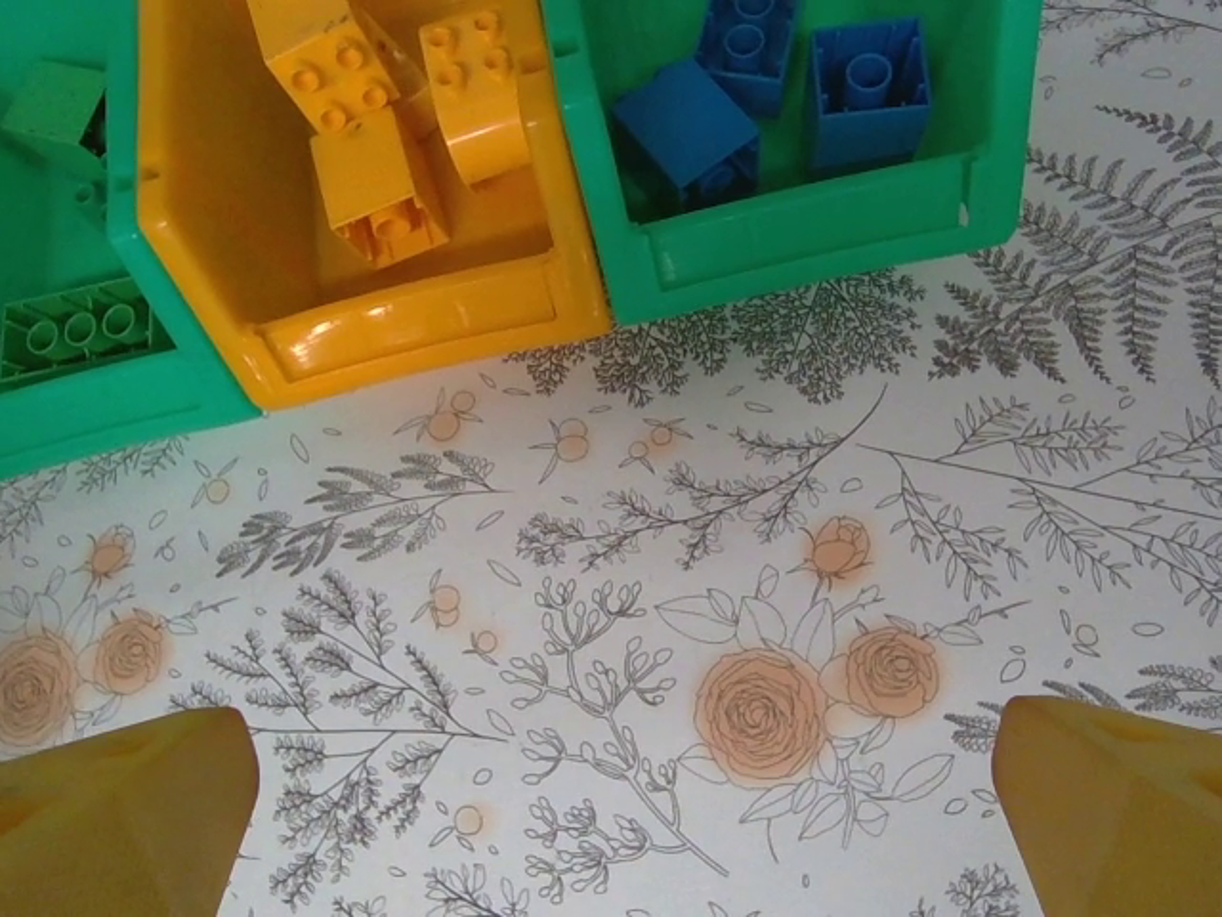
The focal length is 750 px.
Between the stored blue brick @ (x=680, y=119) and the orange lego @ (x=379, y=199), which has the larger pixel column number, counting from the image's left edge: the stored blue brick @ (x=680, y=119) or the orange lego @ (x=379, y=199)?
the stored blue brick
In image coordinates where x increases rightward, what sign, positive or negative, does the horizontal displacement from the stored blue brick @ (x=680, y=119) to the orange lego @ (x=379, y=199) have?
negative
Swinging the camera to the right, is the orange bin @ (x=302, y=319) lost from view later or earlier than the middle of the current shot?
earlier
Would the orange bin @ (x=302, y=319) have to move rightward in the picture to reach its centre?
yes
